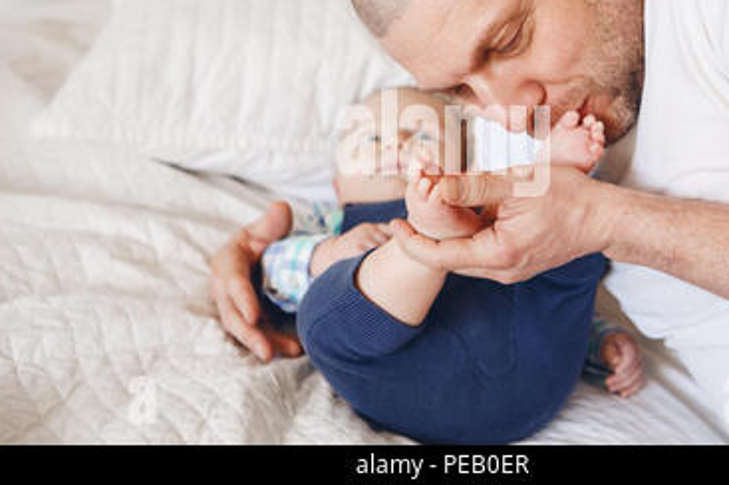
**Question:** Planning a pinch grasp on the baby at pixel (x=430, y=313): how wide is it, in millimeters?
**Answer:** I'd say 299 millimeters.

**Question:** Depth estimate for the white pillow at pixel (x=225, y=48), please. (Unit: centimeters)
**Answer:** About 134.8 centimeters.

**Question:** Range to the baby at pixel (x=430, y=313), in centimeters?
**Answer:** The camera is 104.4 centimeters from the baby at pixel (x=430, y=313).

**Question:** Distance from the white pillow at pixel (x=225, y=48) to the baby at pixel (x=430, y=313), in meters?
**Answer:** Straight line: 0.466 meters.

